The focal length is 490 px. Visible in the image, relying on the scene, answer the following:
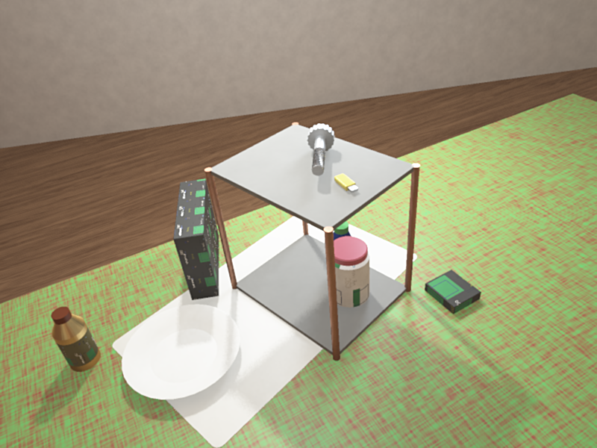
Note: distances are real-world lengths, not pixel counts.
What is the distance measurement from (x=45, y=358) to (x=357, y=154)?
69.0 centimetres

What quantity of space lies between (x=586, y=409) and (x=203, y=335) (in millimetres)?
649

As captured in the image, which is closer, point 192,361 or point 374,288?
point 192,361

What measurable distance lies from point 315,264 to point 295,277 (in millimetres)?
55

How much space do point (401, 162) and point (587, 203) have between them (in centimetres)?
61.3

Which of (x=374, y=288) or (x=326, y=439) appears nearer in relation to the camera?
(x=326, y=439)

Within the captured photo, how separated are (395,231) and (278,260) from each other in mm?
281

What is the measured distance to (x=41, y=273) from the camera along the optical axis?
87.24 inches

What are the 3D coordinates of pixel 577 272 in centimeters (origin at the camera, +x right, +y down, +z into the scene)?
(56.0, 9.6, 97.7)

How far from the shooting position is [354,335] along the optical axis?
0.89 meters

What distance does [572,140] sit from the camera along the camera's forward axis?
1.39 metres

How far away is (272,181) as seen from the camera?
80.7 centimetres

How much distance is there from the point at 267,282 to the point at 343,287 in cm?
18.6

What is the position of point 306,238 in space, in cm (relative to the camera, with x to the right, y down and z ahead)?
(1.8, 3.4, 112.4)

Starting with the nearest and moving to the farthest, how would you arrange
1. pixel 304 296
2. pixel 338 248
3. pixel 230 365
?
pixel 230 365 < pixel 338 248 < pixel 304 296

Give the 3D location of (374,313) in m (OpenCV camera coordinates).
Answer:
(0.143, 0.170, 0.923)

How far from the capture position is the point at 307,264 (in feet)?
3.45

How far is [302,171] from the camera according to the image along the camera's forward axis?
2.701 feet

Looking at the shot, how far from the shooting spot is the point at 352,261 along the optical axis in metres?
0.87

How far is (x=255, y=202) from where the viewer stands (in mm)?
2529

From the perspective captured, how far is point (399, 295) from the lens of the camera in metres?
0.96

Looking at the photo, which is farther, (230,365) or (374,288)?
(374,288)

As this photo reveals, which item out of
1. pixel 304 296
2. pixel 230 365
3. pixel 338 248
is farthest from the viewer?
pixel 304 296
